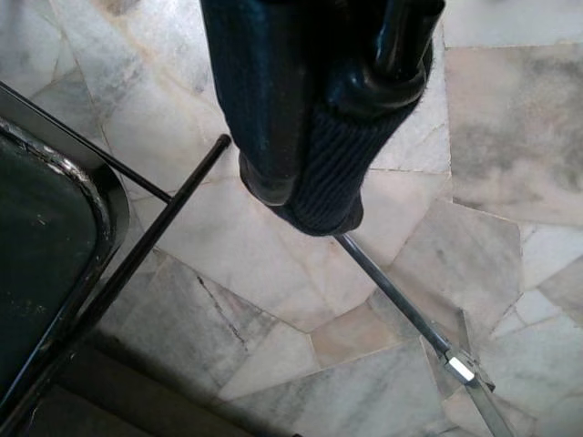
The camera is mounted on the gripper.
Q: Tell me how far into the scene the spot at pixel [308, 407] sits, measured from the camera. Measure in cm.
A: 89.9
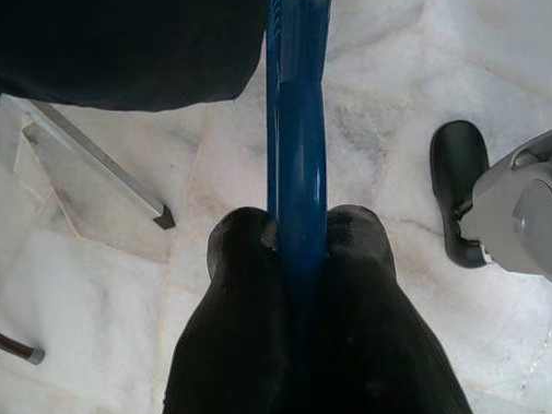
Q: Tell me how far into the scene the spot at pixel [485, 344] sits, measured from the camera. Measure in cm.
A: 59.9
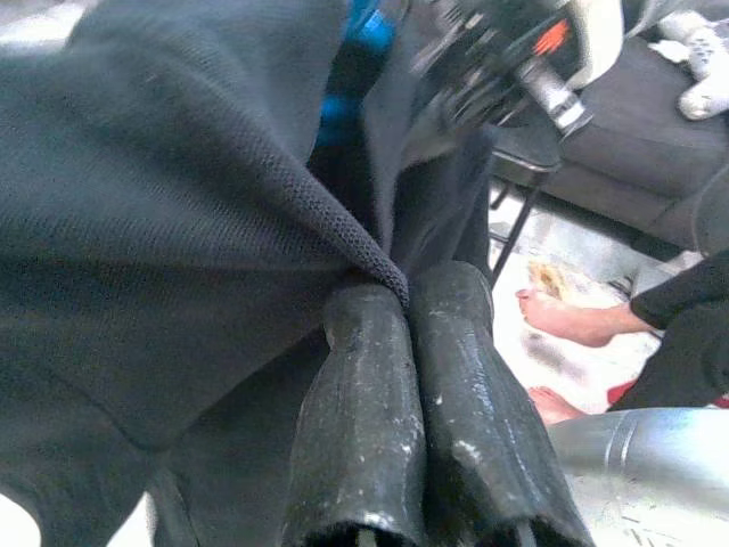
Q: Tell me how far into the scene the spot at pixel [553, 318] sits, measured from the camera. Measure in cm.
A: 90.1
